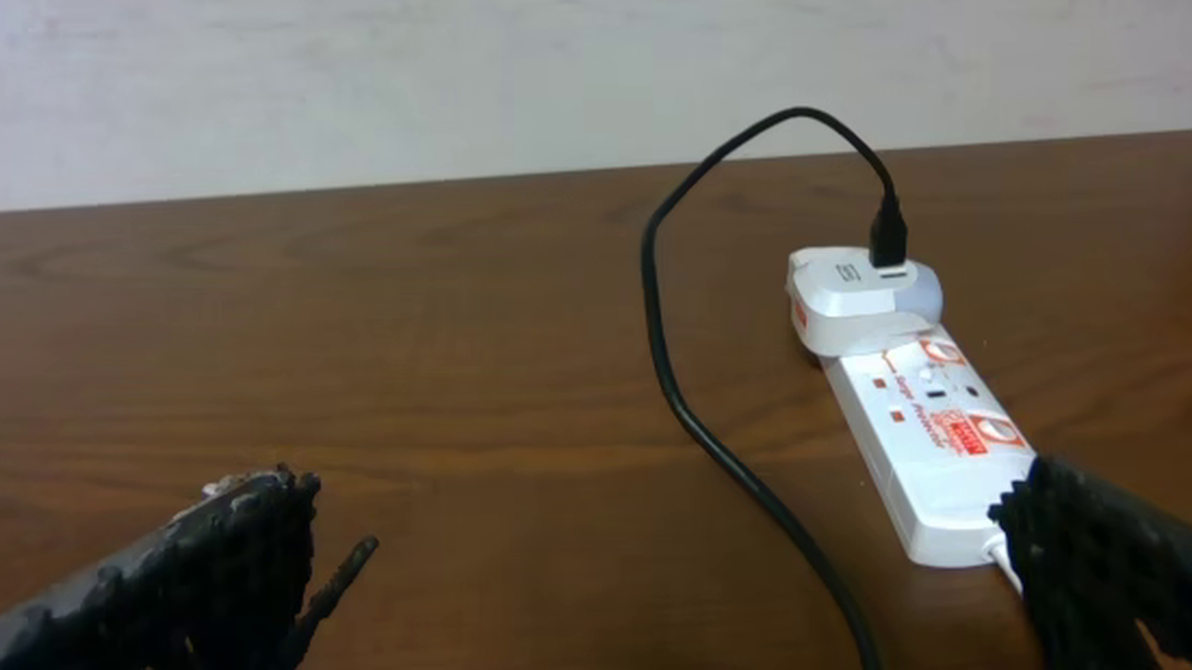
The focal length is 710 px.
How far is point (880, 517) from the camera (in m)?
0.293
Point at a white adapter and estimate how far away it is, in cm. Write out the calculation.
Pixel: (943, 445)
Edges: (845, 249), (999, 560)
Apparent size = sqrt((999 - 845)^2 + (560 - 249)^2) = 347 px
Physical size ≈ 15.5 cm
Depth = focal length * physical size / apparent size = 710 * 15.5 / 347 = 31.7 cm
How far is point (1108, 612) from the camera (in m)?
0.077
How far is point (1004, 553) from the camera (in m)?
0.263
